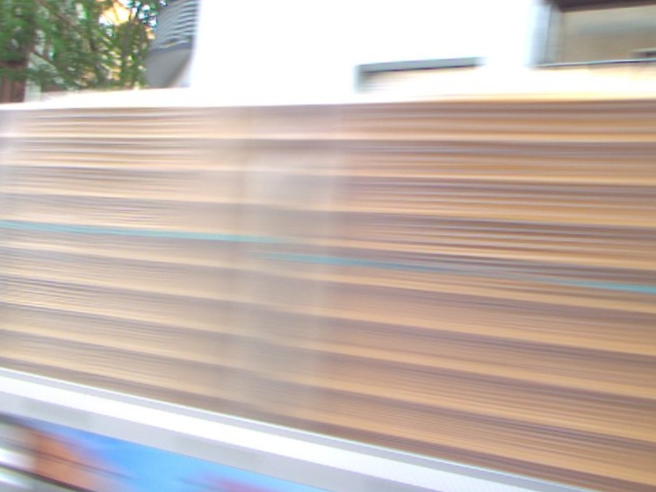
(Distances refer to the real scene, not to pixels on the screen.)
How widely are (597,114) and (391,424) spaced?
79cm

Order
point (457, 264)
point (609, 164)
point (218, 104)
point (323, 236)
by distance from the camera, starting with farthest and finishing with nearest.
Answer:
point (218, 104), point (323, 236), point (457, 264), point (609, 164)

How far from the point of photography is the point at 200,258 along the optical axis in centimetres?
237

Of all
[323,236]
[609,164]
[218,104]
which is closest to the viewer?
[609,164]

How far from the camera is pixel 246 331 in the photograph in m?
2.28

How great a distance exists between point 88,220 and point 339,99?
2.97ft

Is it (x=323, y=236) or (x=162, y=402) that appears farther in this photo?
(x=162, y=402)

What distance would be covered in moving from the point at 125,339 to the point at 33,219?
491 millimetres

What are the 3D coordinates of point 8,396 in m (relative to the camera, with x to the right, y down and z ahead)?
(-0.88, 0.40, 2.41)

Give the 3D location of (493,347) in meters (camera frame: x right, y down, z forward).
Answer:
(0.35, 0.21, 1.82)

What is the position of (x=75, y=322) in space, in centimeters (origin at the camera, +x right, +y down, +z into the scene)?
(-73, 22, 256)

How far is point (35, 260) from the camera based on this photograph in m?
2.68

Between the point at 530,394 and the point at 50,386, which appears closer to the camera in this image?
the point at 530,394

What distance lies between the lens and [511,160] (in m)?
1.86

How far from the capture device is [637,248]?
1665 millimetres

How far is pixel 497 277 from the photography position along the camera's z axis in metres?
1.84

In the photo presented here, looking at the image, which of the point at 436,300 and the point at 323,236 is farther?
the point at 323,236

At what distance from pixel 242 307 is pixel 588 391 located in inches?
36.6

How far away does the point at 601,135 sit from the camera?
1.75m

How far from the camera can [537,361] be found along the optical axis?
185 cm

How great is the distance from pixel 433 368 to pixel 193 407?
76cm

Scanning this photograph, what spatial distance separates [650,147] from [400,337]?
66 cm

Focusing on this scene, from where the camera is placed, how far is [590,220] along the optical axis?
172 centimetres
